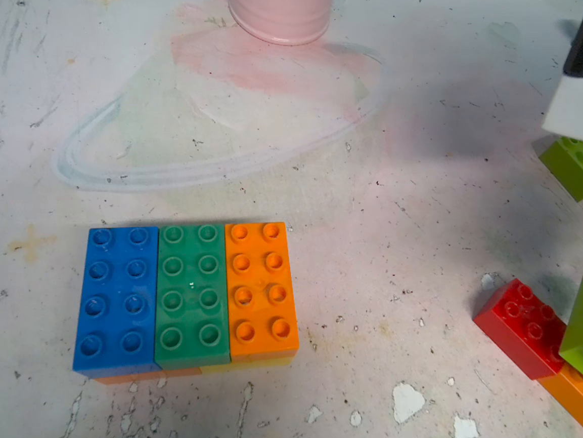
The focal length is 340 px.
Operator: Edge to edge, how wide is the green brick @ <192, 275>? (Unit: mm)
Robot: About 30 millimetres, judging by the image.
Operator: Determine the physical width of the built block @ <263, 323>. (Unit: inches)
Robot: About 1.2 inches, judging by the image.
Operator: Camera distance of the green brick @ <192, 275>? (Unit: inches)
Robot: The green brick @ <192, 275> sits about 6.4 inches away.
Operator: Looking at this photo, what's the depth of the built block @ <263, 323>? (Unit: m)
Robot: Depth: 0.160 metres.
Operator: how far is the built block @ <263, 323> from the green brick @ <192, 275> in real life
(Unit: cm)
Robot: Estimated: 4.1 centimetres.
